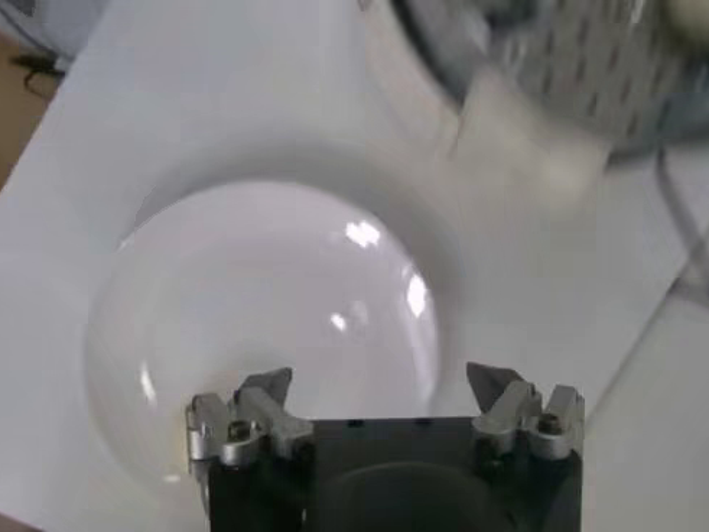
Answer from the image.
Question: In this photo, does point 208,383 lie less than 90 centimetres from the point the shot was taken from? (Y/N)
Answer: Y

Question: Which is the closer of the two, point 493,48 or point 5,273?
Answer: point 493,48

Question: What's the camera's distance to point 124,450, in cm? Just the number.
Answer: 37.6

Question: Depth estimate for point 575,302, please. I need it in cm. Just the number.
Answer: 39.4

